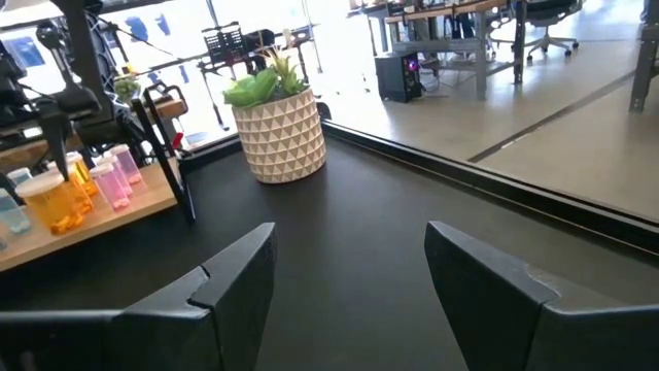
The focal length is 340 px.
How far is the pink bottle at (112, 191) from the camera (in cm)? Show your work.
Real size ≈ 6.6 cm
Edges: (98, 165), (121, 209)
Size in the image = √((121 − 98)² + (209 − 165)²) = 50 px
Distance = focal length × real size ÷ size in the image = 340 × 6.6 ÷ 50 = 44.9 cm
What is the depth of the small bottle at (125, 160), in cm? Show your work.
Real size ≈ 6.5 cm
Edges: (116, 145), (139, 182)
Size in the image = √((139 − 116)² + (182 − 145)²) = 44 px
Distance = focal length × real size ÷ size in the image = 340 × 6.5 ÷ 44 = 50.2 cm
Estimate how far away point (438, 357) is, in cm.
22.6
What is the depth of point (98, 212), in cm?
46.5
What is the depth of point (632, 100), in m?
2.170
